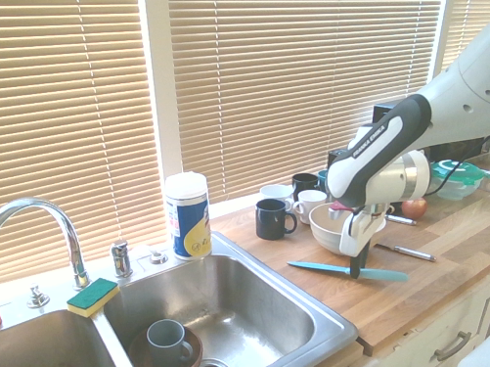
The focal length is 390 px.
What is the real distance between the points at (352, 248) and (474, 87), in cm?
38.9
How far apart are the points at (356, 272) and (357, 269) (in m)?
0.010
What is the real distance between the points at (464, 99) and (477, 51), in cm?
5.6
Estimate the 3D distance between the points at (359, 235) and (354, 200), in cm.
13.4
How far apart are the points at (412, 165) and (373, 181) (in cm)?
8.5
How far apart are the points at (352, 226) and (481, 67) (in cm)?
37.9
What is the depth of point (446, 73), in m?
0.497
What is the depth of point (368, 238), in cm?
82.4
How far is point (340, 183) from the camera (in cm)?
66.5
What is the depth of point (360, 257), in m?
0.847
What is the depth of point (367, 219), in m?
0.784
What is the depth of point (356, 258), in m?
0.855
